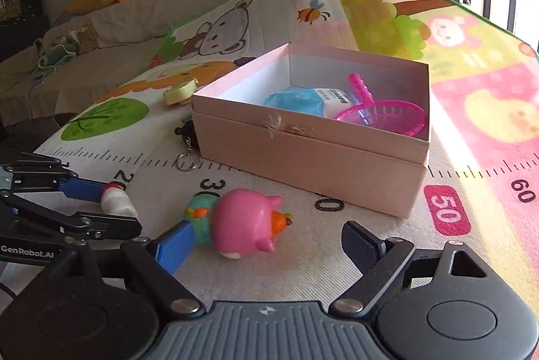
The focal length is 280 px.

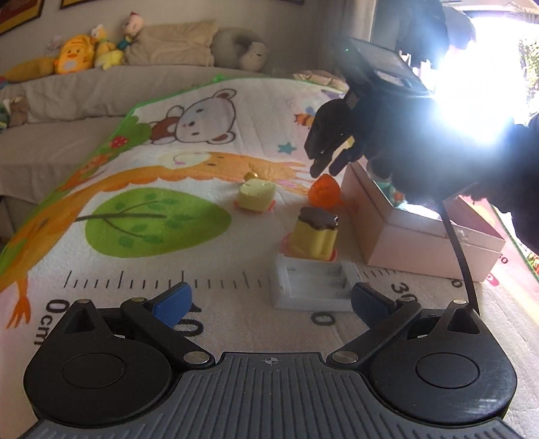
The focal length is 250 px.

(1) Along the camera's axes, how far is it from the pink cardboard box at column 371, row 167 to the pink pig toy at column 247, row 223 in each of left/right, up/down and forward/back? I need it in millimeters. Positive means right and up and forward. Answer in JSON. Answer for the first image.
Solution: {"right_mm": -83, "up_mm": -32, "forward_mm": -19}
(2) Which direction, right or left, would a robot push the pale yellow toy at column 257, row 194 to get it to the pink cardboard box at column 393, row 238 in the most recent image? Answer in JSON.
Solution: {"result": "right"}
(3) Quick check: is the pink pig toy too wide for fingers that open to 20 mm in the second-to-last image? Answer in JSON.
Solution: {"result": true}
